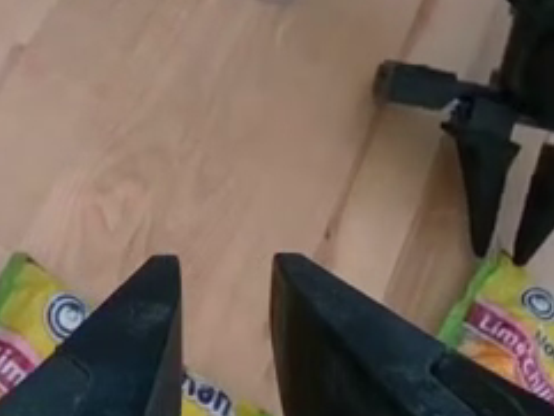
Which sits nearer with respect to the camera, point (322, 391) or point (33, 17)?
point (322, 391)

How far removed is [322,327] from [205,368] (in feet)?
0.980

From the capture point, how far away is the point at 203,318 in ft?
1.235

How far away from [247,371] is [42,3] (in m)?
0.214

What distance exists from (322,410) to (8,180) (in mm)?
289

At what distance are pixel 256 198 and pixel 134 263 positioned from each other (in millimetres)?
77

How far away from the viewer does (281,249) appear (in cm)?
40.4

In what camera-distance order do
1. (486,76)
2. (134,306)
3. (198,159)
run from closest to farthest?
(134,306), (198,159), (486,76)

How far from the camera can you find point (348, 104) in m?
0.440

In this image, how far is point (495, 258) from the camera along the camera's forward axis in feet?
1.465

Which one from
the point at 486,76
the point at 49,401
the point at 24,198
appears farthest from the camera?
the point at 486,76

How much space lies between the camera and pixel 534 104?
15.99 inches

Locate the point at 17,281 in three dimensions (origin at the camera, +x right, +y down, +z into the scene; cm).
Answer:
(-11.6, 3.3, 32.3)

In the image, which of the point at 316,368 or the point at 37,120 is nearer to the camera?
the point at 316,368

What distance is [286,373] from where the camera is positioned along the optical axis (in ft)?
0.334

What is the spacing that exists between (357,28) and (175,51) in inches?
4.73

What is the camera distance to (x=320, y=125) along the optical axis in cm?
42.9

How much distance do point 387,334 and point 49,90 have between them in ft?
1.033

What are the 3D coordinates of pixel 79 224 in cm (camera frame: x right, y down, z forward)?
(-9.7, 0.8, 35.5)

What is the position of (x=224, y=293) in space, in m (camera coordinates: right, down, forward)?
(-0.028, 0.043, 0.384)

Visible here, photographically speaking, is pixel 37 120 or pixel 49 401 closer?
pixel 49 401

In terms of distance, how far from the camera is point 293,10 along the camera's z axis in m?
0.434

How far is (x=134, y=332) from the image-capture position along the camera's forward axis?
0.245ft
